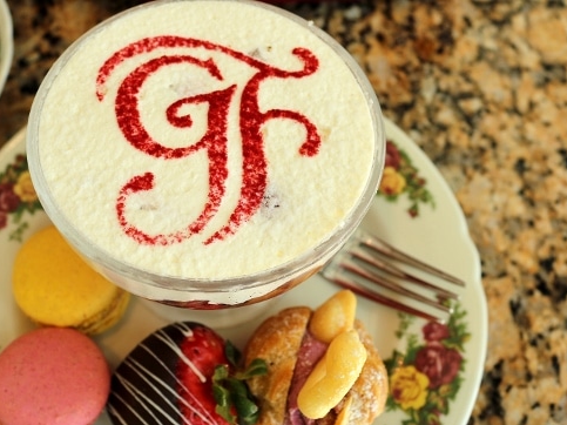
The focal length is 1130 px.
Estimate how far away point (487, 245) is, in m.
0.394
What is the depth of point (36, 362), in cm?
33.4
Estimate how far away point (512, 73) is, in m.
0.438
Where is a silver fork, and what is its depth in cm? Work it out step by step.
Position in the image: (390, 277)
Edges: (335, 255), (454, 302)
Apparent span = sqrt((454 - 335)**2 + (302 - 255)**2) = 128 px
Physical span ~ 4.3 cm
Depth = focal length * physical span / apparent span = 1130 * 4.3 / 128 = 38.0 cm
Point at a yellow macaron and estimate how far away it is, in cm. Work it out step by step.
Position in the image: (63, 287)
Edges: (18, 253), (114, 323)
Apparent span = sqrt((114 - 18)**2 + (323 - 253)**2) = 119 px
Physical span ~ 3.7 cm
Depth = focal length * physical span / apparent span = 1130 * 3.7 / 119 = 35.1 cm
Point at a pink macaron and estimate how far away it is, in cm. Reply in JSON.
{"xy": [46, 389], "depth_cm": 33.0}
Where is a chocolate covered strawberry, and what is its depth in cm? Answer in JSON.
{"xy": [181, 395], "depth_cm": 33.1}
